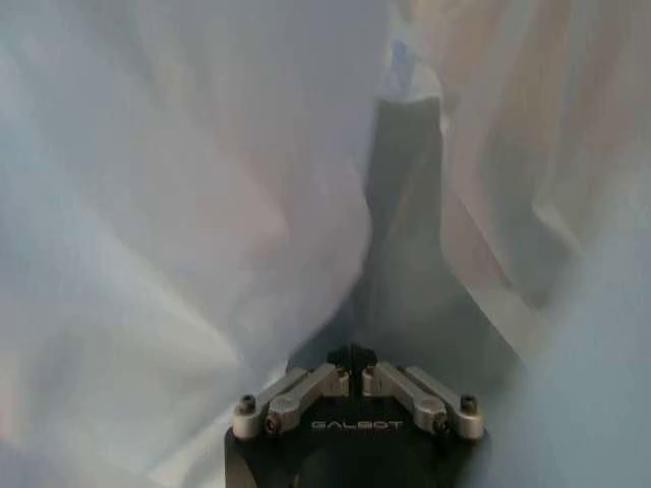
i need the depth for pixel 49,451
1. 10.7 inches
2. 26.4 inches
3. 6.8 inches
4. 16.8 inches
4.

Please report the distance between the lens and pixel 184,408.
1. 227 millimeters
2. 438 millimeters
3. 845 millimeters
2.

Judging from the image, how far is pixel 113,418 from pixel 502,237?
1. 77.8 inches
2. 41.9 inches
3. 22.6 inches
3.

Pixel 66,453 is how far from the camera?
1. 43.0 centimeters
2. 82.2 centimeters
1.

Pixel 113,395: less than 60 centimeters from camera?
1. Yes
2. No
1.

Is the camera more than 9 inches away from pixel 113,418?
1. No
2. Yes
2.

